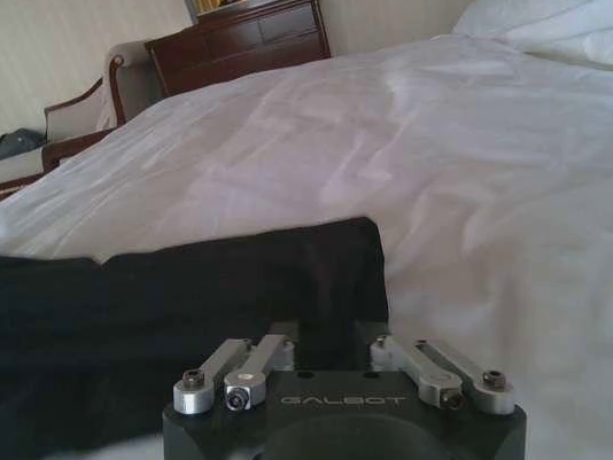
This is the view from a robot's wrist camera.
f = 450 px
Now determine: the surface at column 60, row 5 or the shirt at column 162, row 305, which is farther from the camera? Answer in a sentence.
It would be the surface at column 60, row 5.
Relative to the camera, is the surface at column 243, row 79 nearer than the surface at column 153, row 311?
No
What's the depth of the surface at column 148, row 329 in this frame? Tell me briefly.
Looks like 29 cm.
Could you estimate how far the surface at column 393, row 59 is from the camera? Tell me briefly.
103 cm or so.
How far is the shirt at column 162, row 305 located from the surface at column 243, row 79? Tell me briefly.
Around 124 cm, point to point.
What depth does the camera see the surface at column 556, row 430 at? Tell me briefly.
Roughly 18 cm.
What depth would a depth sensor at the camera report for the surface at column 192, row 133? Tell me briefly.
About 81 cm.
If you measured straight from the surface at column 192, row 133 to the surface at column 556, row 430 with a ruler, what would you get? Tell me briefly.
Looks like 74 cm.
